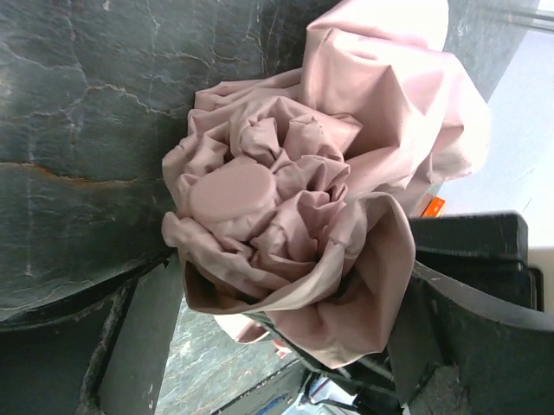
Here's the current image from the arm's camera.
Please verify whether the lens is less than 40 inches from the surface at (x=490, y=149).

Yes.

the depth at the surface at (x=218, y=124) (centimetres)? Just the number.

11.3

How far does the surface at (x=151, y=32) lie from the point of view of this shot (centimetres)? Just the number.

9.6

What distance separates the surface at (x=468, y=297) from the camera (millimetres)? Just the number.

86

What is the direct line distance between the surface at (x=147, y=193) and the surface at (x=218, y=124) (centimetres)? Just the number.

3.6

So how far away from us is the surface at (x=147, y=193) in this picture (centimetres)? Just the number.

12.2

